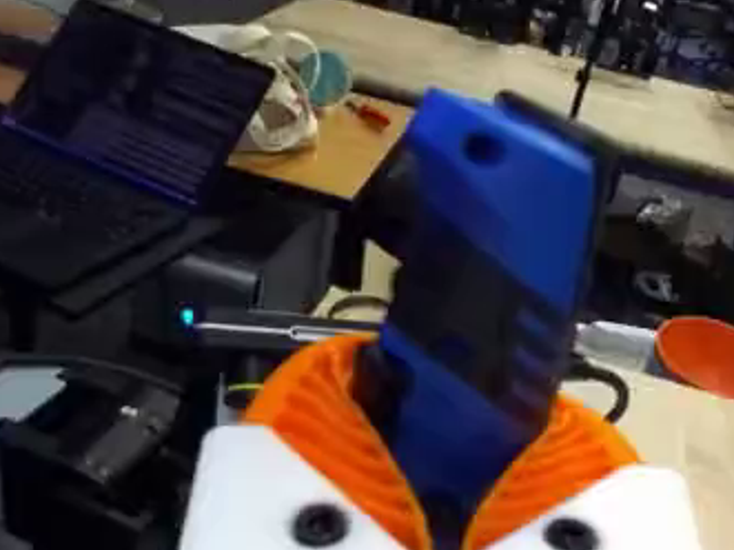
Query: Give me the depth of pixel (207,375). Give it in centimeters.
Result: Approximately 29.3 centimeters.
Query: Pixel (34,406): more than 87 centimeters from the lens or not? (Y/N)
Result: N.
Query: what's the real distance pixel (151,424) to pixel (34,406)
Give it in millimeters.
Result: Straight line: 54 millimeters.
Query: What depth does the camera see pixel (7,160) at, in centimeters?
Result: 99.9 centimeters from the camera.
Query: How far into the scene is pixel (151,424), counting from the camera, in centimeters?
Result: Roughly 38.3 centimeters.
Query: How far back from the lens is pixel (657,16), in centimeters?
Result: 262.5 centimeters.
